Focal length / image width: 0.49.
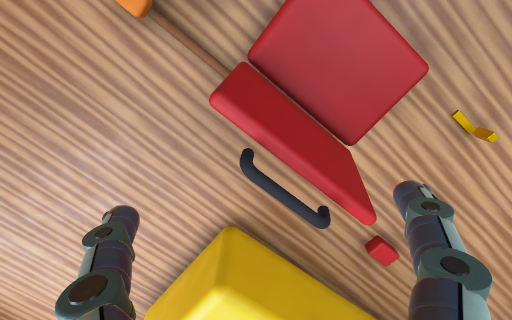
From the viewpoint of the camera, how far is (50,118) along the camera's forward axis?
0.47 metres

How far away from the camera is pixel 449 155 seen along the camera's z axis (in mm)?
491

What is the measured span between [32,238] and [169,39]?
1.746 feet

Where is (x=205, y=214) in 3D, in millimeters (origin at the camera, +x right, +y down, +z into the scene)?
(-106, 114, 546)

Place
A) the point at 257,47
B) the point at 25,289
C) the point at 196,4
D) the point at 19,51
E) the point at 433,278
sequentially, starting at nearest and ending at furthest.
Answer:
the point at 433,278 < the point at 257,47 < the point at 196,4 < the point at 19,51 < the point at 25,289

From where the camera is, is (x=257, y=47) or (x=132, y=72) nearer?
(x=257, y=47)

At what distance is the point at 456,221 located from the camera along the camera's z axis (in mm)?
549

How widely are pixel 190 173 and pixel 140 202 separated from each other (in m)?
0.13

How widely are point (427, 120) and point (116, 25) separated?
548 millimetres

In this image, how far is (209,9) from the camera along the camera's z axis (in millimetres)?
401

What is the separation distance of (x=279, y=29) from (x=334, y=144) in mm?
174

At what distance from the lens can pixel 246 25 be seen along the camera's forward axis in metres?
0.41

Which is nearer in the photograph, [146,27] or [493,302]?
[146,27]

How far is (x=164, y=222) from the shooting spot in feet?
1.82

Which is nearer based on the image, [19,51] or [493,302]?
[19,51]

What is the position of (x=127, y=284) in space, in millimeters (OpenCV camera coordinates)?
(-31, 30, 64)

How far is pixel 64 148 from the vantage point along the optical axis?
490mm

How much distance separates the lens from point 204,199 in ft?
1.74

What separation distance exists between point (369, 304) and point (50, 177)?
77.2 cm

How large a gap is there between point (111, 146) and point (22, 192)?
22.6 cm

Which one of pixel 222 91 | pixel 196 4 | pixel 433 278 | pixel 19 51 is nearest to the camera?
pixel 433 278

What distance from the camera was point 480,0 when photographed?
0.39m

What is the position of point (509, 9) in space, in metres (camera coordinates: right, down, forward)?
(0.388, -0.231, 0.398)
